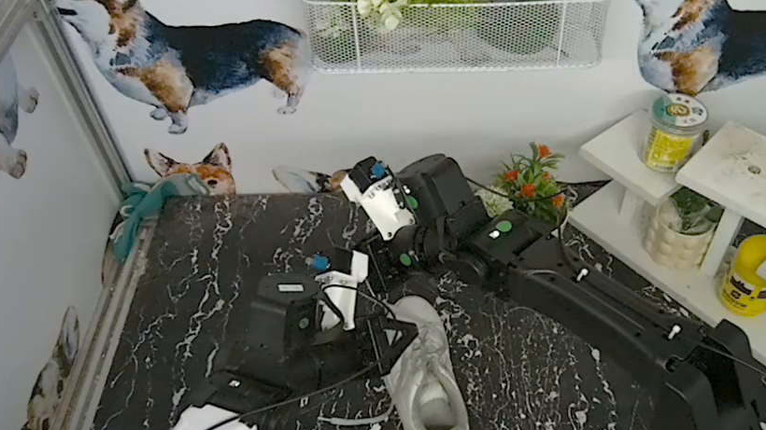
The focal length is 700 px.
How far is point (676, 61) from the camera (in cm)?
109.6
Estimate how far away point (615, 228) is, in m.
1.177
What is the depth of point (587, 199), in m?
1.221
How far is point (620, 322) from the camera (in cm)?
60.2
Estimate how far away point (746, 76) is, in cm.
111.8
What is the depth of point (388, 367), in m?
0.722
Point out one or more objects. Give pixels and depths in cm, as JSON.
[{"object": "white sneaker", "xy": [427, 380], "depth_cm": 89.9}, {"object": "cream bumpy pot plant", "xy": [677, 237], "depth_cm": 106.9}, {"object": "white wire basket", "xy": [562, 14], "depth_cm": 87.0}, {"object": "teal cloth", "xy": [141, 200], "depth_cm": 120.7}]
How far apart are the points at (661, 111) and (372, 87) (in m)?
0.443
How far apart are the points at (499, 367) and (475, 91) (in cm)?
44.0
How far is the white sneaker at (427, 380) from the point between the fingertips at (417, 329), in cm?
10.8
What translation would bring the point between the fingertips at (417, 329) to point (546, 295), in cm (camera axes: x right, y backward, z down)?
12.4, 18.1, -5.2
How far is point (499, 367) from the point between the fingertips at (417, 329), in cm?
24.0
